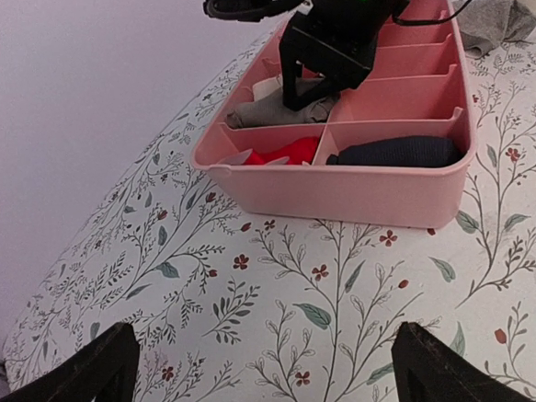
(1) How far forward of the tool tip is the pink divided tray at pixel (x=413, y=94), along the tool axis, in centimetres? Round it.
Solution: 21 cm
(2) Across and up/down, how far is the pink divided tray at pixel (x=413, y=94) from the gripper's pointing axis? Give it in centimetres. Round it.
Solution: right 13 cm / up 5 cm
